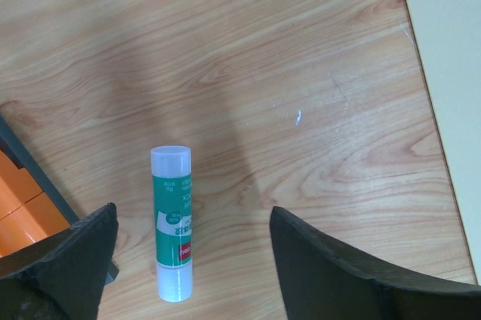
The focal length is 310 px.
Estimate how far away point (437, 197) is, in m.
0.158
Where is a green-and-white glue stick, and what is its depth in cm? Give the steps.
Position in the image: (170, 157)
Edge pixels: (155, 224), (191, 223)
Apparent size = sqrt((191 - 155)^2 + (224 - 223)^2) = 36 px
Physical size ≈ 1.8 cm
Depth = focal length * physical size / apparent size = 310 * 1.8 / 36 = 15.5 cm
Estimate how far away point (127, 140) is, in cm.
16.3
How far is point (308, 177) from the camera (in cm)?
16.1
